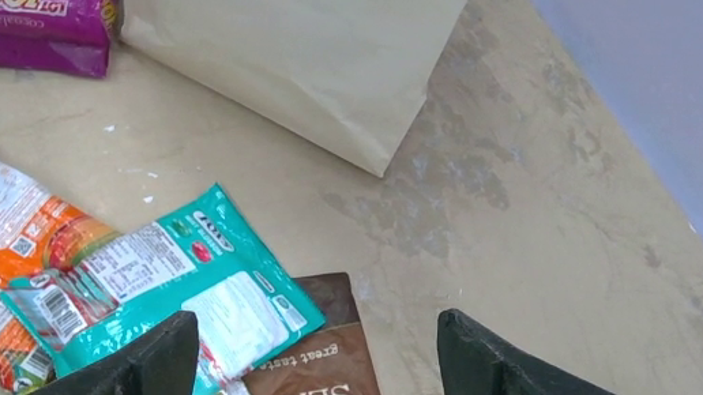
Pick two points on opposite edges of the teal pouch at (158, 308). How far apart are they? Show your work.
Actual size ≈ 16.7 cm
Opposite edges: (57, 375), (261, 241)
Apparent size = √((261 - 57)² + (375 - 241)²) = 244 px
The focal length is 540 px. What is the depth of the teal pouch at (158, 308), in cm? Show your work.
Depth = focal length · actual size / apparent size = 540 · 16.7 / 244 = 37.0 cm
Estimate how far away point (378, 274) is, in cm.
43.6
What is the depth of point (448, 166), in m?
0.49
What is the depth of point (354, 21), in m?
0.35
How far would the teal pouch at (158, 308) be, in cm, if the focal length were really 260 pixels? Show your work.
Depth = focal length · actual size / apparent size = 260 · 16.7 / 244 = 17.8 cm
